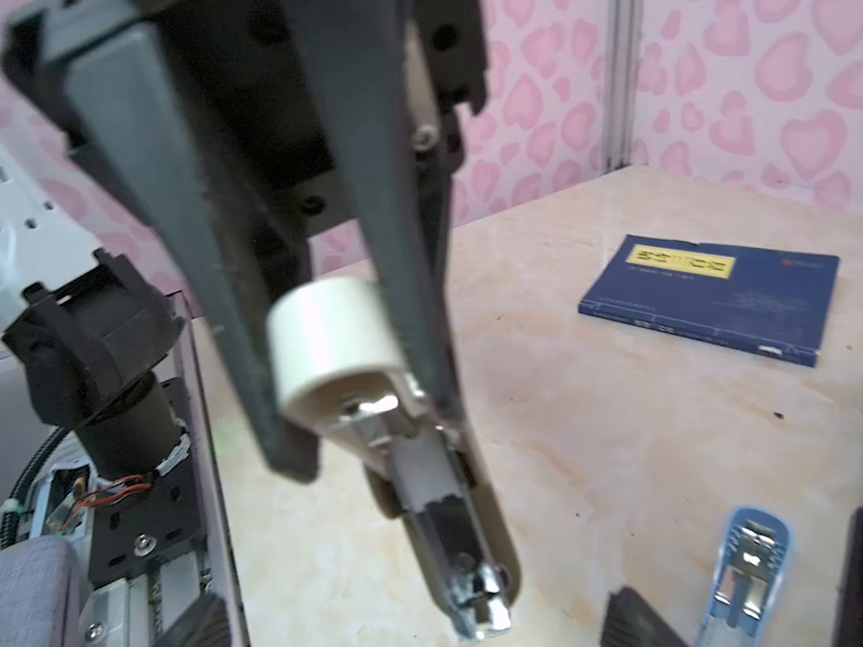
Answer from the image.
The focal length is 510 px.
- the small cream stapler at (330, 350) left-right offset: 1.1 cm left
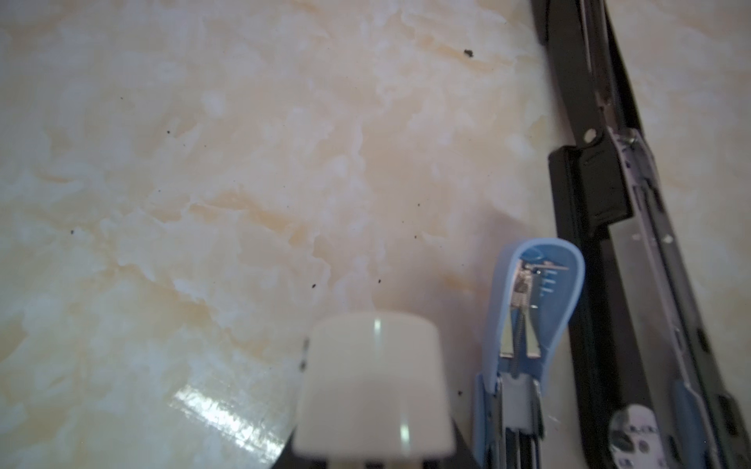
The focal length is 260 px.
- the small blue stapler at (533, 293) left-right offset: 6.3 cm right
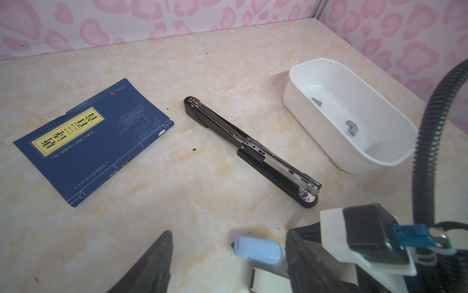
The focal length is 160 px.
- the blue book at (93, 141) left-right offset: 21.3 cm left
